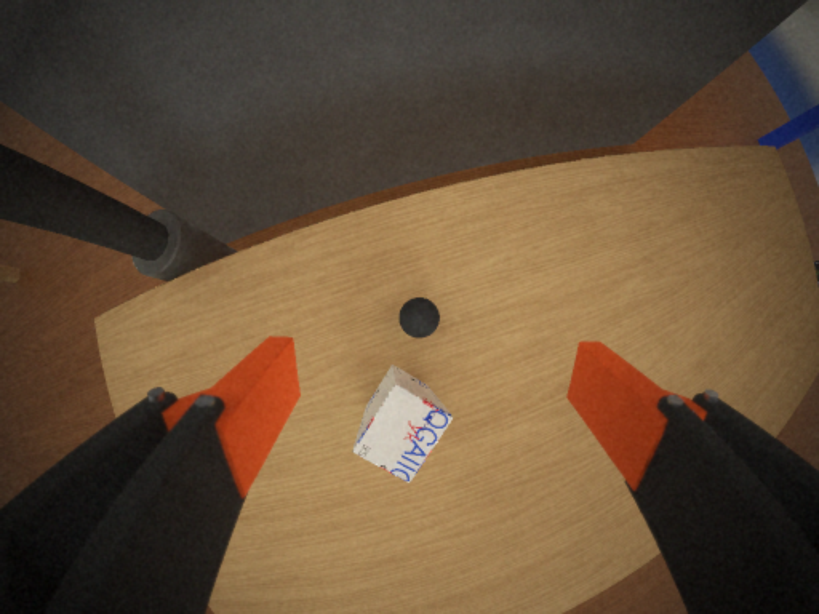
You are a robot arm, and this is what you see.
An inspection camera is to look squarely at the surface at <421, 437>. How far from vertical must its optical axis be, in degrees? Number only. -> 0
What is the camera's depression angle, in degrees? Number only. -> 84
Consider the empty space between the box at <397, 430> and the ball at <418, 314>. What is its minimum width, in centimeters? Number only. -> 3.6
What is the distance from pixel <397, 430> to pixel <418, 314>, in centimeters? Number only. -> 14.1
